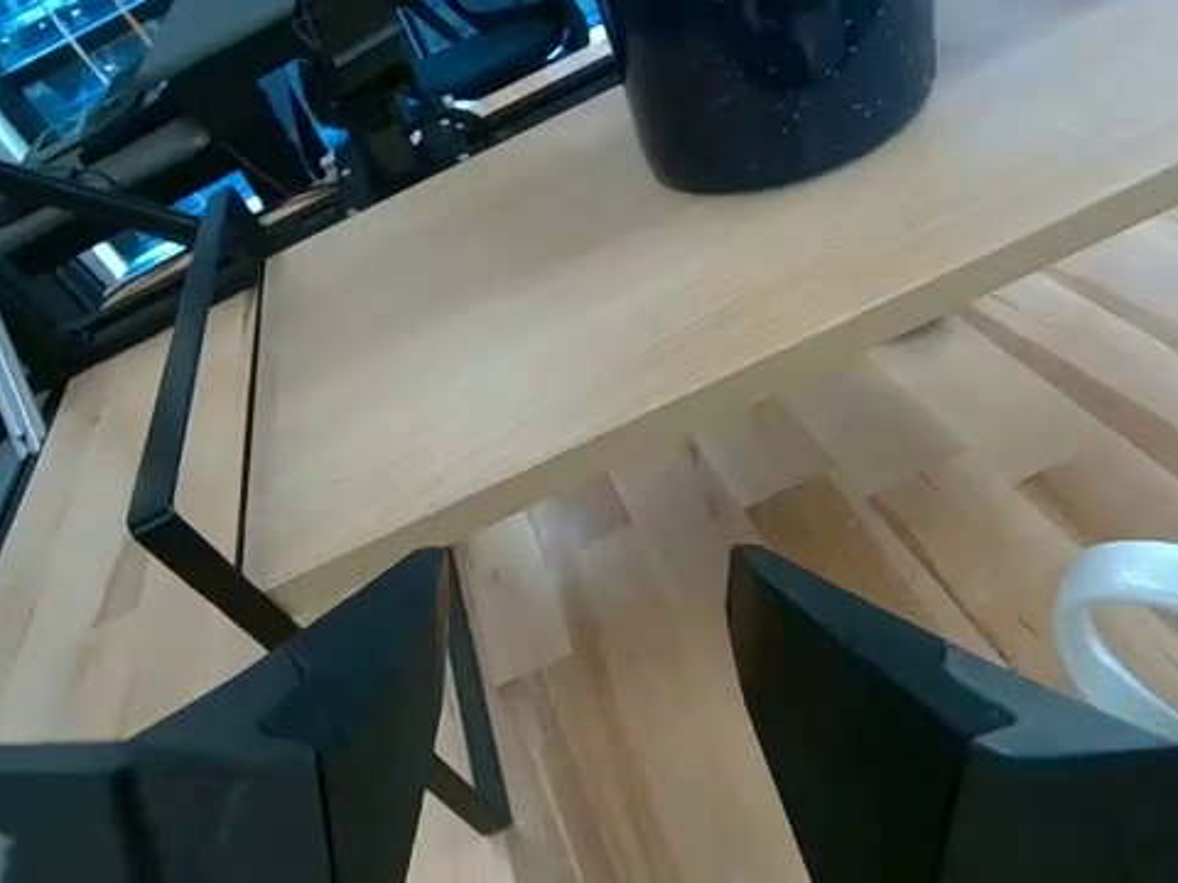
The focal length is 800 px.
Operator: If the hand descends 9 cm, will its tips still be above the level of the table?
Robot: Yes.
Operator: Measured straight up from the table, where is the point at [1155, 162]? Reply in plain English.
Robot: It's 14.9 cm up.
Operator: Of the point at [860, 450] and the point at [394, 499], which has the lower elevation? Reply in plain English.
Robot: The point at [860, 450] is lower.
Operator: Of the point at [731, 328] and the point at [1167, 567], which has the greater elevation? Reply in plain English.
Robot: It's the point at [731, 328].
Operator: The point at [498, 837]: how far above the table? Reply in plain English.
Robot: It's 0.0 cm up.
